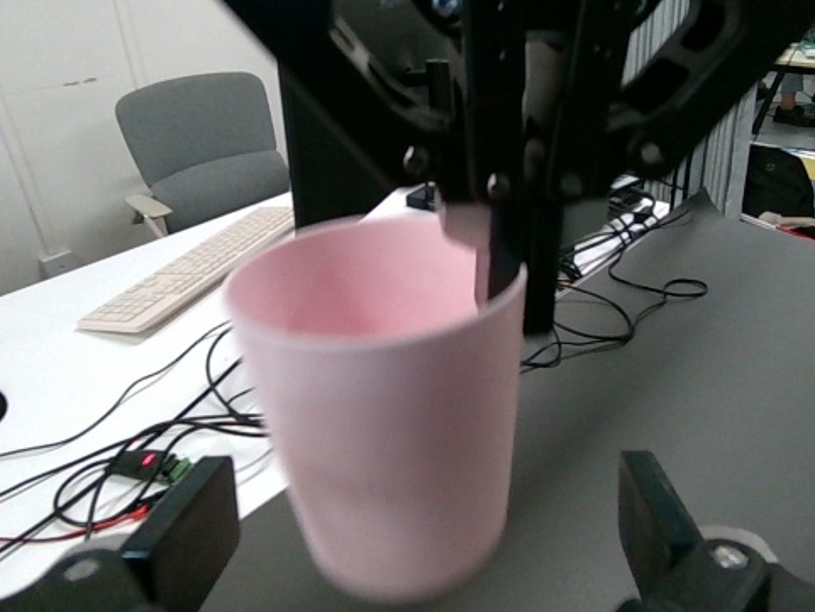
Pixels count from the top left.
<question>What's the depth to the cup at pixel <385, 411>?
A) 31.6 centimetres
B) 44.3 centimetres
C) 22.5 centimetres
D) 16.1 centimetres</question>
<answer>D) 16.1 centimetres</answer>
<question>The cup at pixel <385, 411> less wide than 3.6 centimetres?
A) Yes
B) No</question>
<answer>B) No</answer>
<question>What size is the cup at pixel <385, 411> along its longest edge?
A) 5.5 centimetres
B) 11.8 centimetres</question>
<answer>B) 11.8 centimetres</answer>
